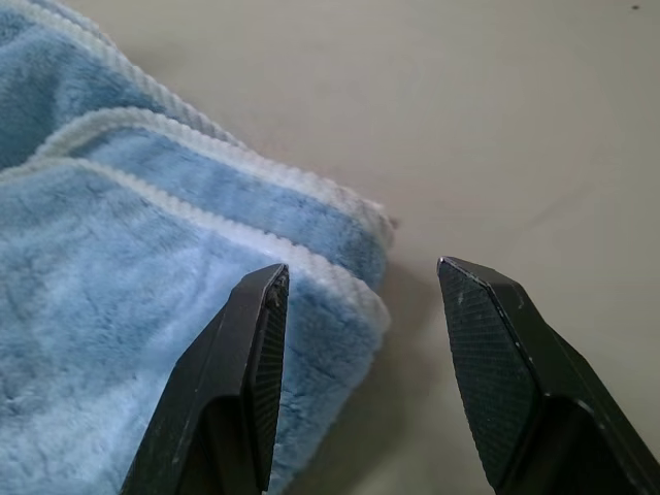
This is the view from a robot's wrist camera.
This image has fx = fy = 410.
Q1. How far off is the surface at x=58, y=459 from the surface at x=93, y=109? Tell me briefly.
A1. Somewhere around 11.8 cm.

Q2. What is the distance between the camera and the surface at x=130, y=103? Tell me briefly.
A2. Estimated at 15.0 cm.

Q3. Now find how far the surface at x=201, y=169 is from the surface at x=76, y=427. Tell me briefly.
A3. 8.3 cm

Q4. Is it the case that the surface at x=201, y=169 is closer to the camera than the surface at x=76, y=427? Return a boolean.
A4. false

